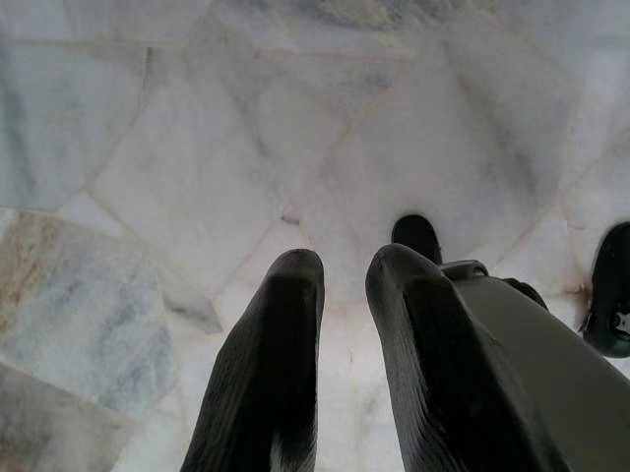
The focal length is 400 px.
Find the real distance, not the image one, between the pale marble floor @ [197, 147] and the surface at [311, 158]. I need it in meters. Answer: 0.197
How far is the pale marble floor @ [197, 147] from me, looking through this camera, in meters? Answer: 0.676
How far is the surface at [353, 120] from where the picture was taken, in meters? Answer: 0.627
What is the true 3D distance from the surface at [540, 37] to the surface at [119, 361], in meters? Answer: 0.881
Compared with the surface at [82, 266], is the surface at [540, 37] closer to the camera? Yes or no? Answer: Yes.
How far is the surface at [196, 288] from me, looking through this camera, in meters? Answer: 0.703
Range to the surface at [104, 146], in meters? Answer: 0.704
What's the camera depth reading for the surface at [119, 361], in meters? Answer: 0.741
